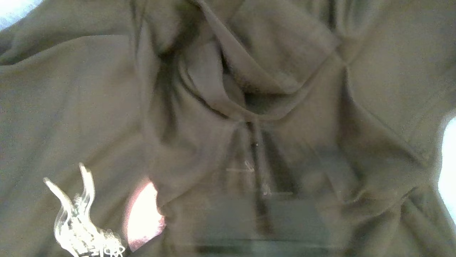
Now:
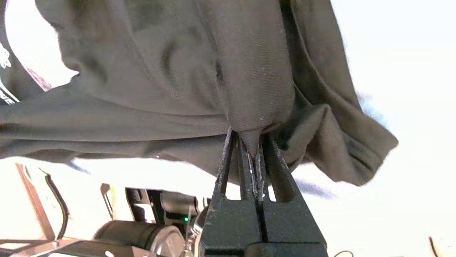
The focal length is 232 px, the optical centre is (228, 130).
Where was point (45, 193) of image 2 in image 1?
out of view
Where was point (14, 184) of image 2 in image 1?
out of view
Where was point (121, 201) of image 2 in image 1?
out of view
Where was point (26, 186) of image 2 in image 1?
out of view
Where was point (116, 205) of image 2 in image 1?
out of view
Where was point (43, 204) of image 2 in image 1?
out of view
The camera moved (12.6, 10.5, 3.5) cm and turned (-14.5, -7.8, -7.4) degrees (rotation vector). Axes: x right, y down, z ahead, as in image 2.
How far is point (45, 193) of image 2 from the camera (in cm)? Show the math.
Same point in image 1: out of view, so can't triangulate
Depth ~ 127.1 cm
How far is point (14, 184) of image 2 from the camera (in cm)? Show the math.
Same point in image 1: out of view, so can't triangulate
Depth ~ 119.9 cm
